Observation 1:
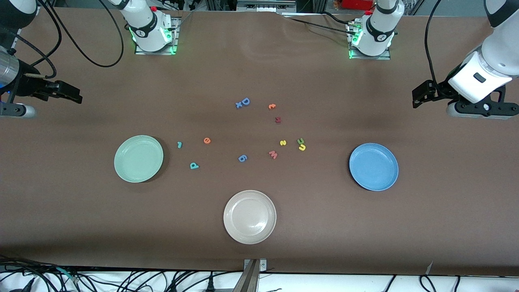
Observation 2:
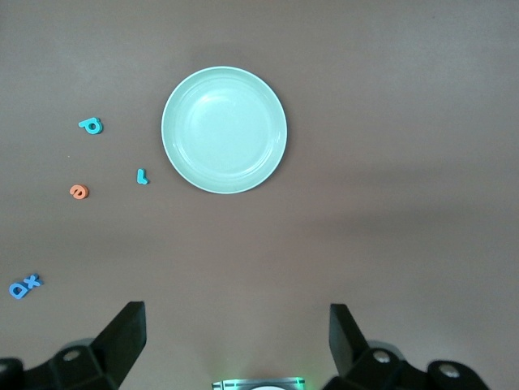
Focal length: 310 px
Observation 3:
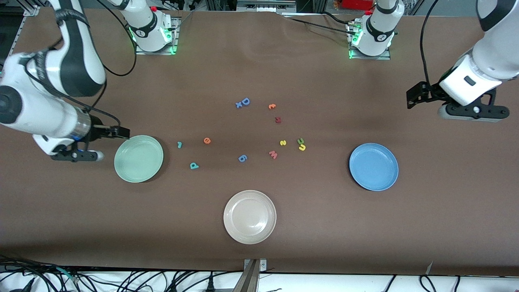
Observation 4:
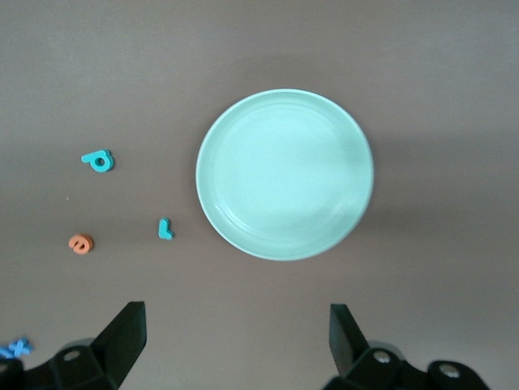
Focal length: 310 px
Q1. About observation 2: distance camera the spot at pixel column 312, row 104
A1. 0.511 m

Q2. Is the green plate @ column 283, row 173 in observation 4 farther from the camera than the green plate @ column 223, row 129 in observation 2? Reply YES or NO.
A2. NO

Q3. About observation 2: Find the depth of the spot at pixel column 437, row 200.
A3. 0.556 m

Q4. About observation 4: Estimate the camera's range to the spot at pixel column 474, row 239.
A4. 0.398 m

